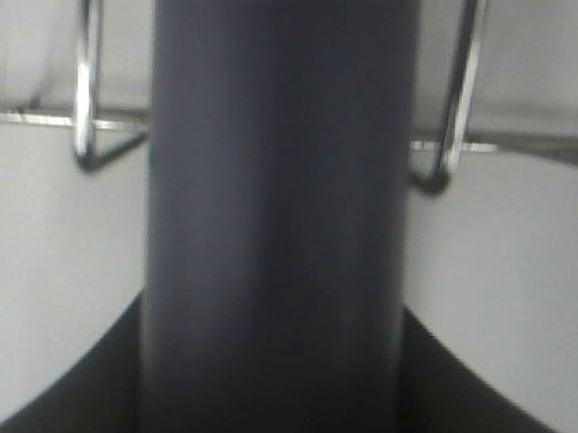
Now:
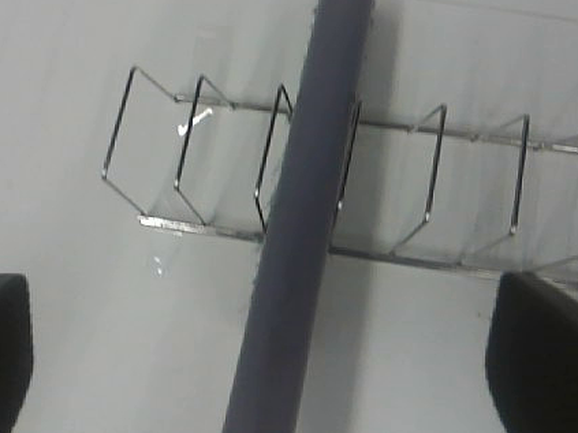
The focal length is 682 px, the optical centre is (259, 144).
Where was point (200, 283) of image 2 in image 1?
[34, 230]
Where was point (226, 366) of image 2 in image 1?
hidden
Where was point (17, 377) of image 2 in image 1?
on the gripper
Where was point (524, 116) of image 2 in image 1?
out of view
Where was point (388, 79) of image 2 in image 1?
out of view
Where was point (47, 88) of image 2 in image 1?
out of view
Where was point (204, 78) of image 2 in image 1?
out of view
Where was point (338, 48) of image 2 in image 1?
out of view
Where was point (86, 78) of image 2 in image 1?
out of view
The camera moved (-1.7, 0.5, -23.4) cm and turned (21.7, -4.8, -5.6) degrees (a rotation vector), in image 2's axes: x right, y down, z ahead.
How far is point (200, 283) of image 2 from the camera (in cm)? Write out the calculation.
In image 1: (34, 230)
Lens distortion: small
With the camera's turn undone = (34, 230) rotated by (-21.7, 4.8, 5.6) degrees = (51, 490)
Shift in y = 490 - 283 = 207 px
Pixels from centre = 490 - 144 = 346 px
Depth = (focal length * move down - pixels from centre * move ahead) / shift = (682 * 0.5 - 346 * (-23.4)) / 207 = (341 - (-8096.4)) / 207 = 8437.4 / 207 = 40.8 cm
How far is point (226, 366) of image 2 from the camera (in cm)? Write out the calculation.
In image 1: hidden, so can't triangulate
Estimated depth ≈ 39.5 cm
